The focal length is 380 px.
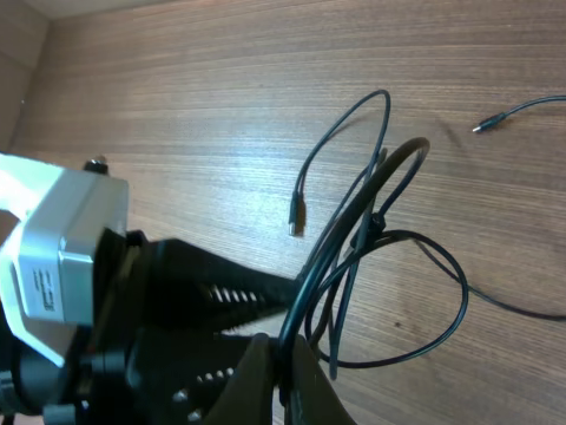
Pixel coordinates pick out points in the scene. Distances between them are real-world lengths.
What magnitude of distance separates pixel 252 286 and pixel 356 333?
0.22 meters

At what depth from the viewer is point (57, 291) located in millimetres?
126

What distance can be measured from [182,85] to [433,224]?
40.4 centimetres

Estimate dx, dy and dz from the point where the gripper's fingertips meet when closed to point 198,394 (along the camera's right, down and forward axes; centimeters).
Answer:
(-3.7, 4.6, 7.5)

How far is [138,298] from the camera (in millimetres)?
170

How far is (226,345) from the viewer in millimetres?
158

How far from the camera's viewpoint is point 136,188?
56.5 centimetres

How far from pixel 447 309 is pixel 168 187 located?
15.08 inches

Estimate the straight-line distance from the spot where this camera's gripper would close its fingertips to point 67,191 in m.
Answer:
0.09

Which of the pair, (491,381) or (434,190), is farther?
(434,190)

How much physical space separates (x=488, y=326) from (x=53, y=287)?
32.9cm

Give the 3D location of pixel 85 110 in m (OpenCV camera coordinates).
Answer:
(-0.347, -0.179, 0.666)

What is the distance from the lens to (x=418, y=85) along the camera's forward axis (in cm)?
39.5

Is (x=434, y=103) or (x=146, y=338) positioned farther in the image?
(x=434, y=103)

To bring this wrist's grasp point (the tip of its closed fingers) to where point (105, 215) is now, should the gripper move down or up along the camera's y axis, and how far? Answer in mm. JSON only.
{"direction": "up", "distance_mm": 34}

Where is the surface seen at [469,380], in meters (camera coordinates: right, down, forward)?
(0.159, 0.143, 0.324)

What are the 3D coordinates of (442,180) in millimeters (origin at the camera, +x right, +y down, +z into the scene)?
(153, -31, 365)

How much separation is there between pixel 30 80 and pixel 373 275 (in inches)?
31.21

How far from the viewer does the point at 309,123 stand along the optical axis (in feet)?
1.47

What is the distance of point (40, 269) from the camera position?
0.390 feet

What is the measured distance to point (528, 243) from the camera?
0.32 m

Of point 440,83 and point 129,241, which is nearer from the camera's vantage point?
point 129,241

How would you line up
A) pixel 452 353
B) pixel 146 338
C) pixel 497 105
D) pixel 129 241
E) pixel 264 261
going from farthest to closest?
1. pixel 264 261
2. pixel 497 105
3. pixel 452 353
4. pixel 129 241
5. pixel 146 338

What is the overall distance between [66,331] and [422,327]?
0.29 meters

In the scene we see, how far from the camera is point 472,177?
354 mm

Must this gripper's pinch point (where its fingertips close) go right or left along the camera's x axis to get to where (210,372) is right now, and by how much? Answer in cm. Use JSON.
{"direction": "left", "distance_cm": 2.8}

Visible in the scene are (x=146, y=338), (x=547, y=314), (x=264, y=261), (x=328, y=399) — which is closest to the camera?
(x=328, y=399)
